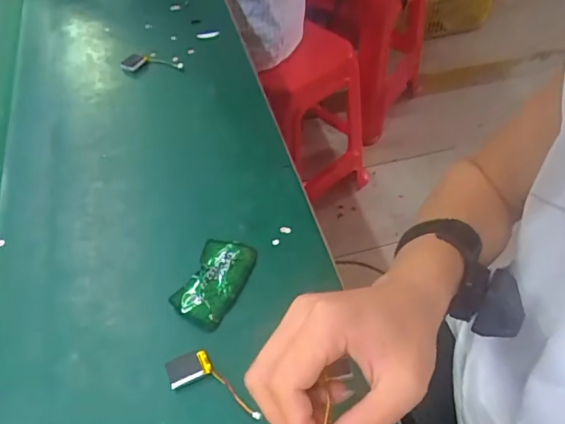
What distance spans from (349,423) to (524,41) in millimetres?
1990

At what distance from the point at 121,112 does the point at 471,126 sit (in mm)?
1570

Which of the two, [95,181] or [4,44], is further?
[4,44]

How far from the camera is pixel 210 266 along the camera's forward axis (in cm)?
42.1

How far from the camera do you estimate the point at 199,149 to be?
20.80 inches

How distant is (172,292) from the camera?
412 millimetres

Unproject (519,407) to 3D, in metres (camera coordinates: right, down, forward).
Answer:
(0.174, 0.144, 0.355)

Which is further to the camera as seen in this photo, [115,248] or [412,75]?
[412,75]

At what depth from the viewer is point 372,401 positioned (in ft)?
0.822

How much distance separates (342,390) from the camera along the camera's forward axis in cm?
27.6

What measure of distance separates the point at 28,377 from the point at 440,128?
1.623 m

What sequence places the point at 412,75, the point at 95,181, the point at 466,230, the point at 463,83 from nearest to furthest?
the point at 466,230 < the point at 95,181 < the point at 412,75 < the point at 463,83

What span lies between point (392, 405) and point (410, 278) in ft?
0.287

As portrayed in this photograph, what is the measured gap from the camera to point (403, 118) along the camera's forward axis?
1.689 m

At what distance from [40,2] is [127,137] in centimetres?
43.2

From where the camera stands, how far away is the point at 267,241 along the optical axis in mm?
450

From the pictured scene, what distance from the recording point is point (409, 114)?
171.2cm

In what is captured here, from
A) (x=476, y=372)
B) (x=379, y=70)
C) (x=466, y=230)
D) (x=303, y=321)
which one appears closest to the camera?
(x=303, y=321)

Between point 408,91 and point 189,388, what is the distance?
1.618 metres

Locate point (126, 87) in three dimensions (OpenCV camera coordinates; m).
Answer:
(-0.201, -0.161, 0.621)

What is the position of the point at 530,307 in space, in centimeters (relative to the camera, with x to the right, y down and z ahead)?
(19.4, 7.4, 37.7)

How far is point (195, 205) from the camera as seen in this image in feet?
1.586
